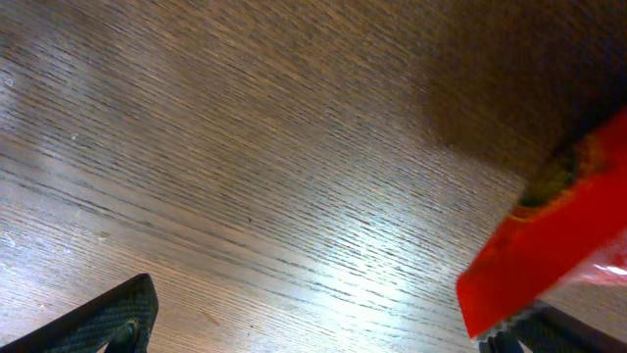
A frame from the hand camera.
(1) How far into the scene is pixel x=48, y=193, counting from the camera? Roughly is fine.
Solution: 126 mm
(2) Is pixel x=150, y=214 nearer than 170 mm to the camera or not?
Solution: Yes
(3) Pixel x=507, y=115 to pixel x=48, y=193, how far? Roughly is fine.
Solution: 175 mm
(4) From the camera's viewpoint, is pixel x=393, y=150 closer in than pixel x=299, y=293?
Solution: Yes
(5) Give the depth of pixel x=194, y=83 relative to the camera. Roughly is fine.
Solution: 104 mm
